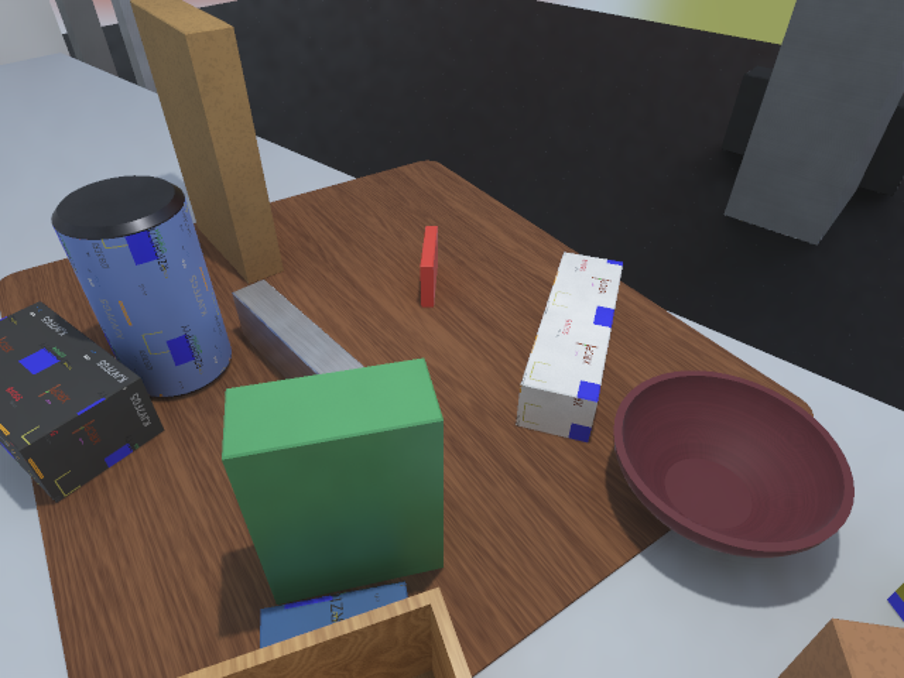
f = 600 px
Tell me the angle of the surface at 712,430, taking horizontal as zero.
42°
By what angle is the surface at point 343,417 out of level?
0°
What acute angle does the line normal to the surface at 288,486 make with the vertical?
90°
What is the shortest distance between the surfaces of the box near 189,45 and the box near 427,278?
11 cm
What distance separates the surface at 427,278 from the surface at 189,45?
21 cm
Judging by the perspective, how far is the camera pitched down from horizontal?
41°
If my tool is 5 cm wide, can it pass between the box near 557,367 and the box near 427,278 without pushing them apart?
yes
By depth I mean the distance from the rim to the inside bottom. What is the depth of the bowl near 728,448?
4 cm
